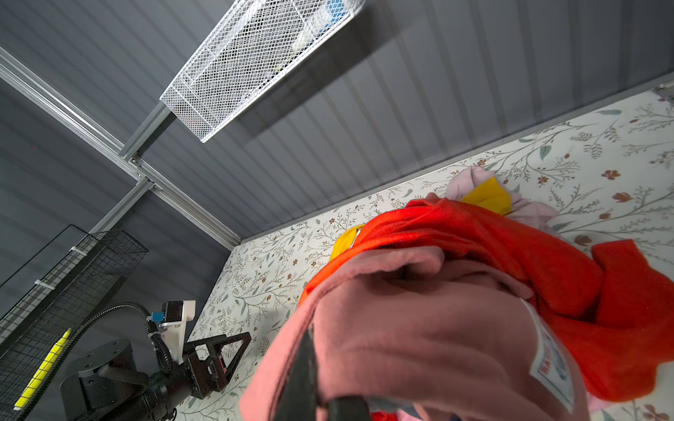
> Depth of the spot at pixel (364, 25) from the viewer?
42.3 centimeters
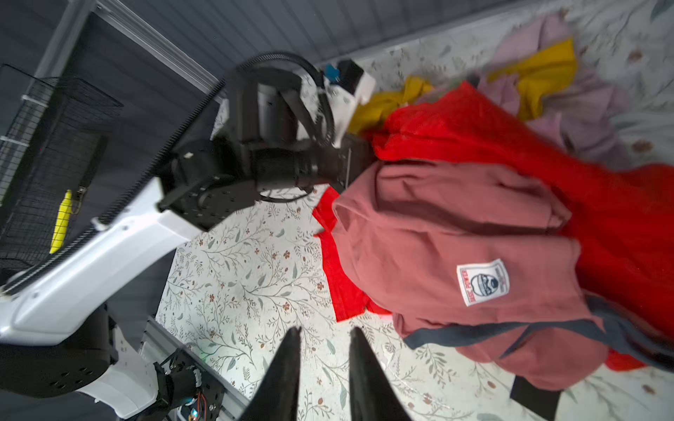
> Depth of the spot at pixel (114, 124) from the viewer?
63.0 centimeters
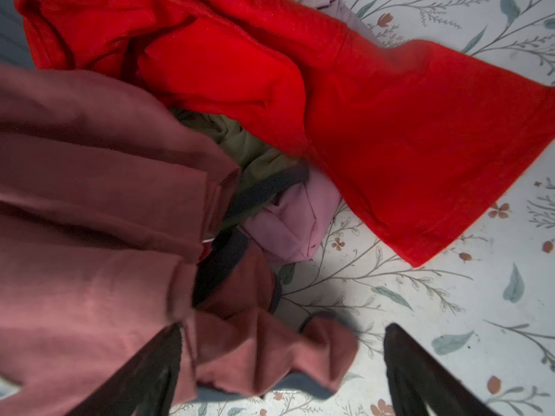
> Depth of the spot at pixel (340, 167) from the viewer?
21.8 centimeters
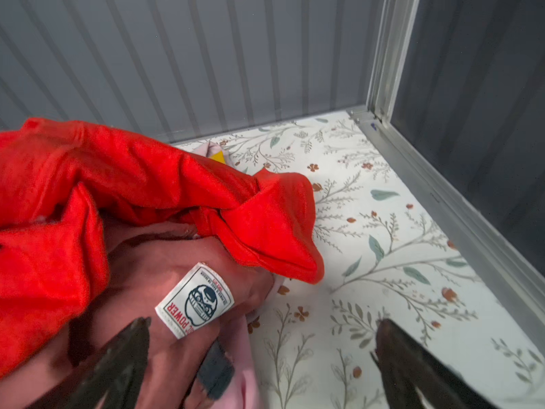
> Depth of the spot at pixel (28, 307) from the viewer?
9.2 centimeters
